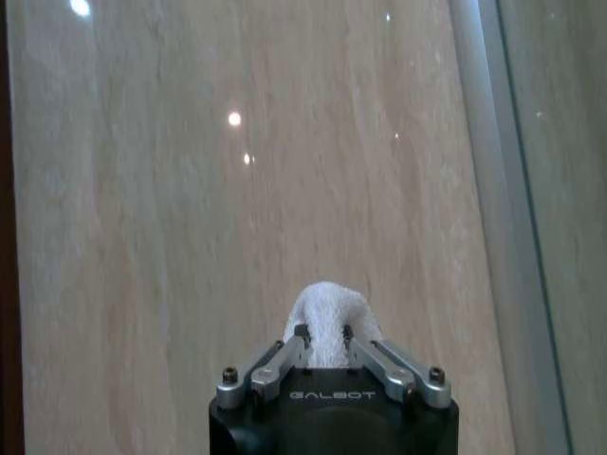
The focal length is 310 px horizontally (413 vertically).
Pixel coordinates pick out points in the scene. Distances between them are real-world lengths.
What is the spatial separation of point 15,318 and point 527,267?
47.2 cm

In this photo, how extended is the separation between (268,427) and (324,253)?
0.200 meters

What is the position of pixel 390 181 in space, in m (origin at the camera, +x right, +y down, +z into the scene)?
(0.086, -0.040, 0.312)

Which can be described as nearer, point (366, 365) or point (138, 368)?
point (366, 365)

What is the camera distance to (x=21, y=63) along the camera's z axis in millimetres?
298

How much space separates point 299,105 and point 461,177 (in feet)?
0.587

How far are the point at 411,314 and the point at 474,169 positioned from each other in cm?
13.1

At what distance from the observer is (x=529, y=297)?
0.899 feet

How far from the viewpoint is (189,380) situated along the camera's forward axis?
0.922 feet

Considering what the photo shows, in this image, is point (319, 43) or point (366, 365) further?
point (319, 43)

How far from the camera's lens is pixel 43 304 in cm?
27.8

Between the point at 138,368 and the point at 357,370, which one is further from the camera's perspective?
the point at 138,368

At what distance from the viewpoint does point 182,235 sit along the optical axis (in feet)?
0.961

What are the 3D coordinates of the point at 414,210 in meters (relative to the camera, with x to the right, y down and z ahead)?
(0.111, -0.018, 0.312)

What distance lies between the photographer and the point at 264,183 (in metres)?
0.303

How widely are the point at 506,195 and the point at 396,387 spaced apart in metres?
0.233

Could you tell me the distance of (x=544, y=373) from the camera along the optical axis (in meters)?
0.269

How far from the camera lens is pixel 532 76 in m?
0.300

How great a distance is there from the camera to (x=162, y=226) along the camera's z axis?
0.292 metres

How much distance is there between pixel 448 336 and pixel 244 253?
21.2 centimetres

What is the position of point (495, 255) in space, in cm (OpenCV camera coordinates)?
(18.3, 1.6, 29.2)
